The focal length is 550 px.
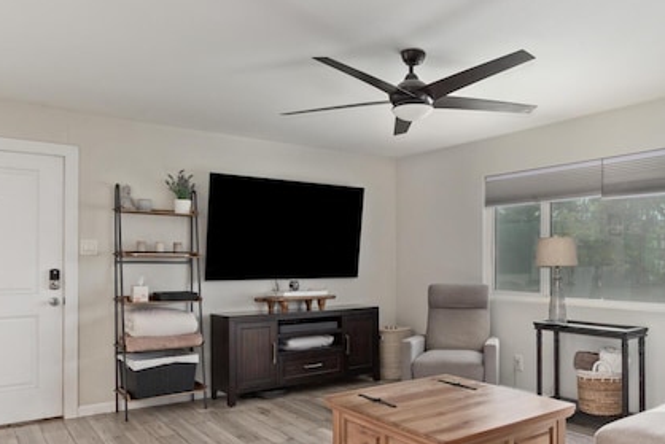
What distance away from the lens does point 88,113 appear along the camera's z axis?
4.62 m

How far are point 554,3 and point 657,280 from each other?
247 centimetres

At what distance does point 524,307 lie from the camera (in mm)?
4726

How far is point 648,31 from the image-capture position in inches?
107

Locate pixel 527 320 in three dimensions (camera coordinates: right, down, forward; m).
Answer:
(1.73, 0.87, 4.69)

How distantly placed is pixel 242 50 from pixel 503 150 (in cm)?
278

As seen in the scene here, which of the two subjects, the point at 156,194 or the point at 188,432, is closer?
the point at 188,432

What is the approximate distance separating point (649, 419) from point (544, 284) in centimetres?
229

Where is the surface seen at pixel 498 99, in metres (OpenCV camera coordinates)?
(1.20, -0.88, 3.92)

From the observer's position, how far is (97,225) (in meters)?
4.62

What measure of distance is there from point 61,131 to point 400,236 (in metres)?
3.41

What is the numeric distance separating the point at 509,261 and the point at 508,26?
2.78 m

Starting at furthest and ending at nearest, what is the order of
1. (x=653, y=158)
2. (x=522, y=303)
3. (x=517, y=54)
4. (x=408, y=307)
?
(x=408, y=307) → (x=522, y=303) → (x=653, y=158) → (x=517, y=54)

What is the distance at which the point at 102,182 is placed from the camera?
15.3 ft

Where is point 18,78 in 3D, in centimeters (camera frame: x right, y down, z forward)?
(-201, -91, 383)

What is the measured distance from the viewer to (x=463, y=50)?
10.0ft

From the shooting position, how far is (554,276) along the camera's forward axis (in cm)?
428

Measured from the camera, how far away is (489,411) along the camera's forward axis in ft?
8.71

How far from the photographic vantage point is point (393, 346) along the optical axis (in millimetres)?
5582

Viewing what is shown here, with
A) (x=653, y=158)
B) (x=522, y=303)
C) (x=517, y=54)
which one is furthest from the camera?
(x=522, y=303)

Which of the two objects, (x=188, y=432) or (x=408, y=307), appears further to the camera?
(x=408, y=307)

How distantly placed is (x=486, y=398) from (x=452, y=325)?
6.18 ft
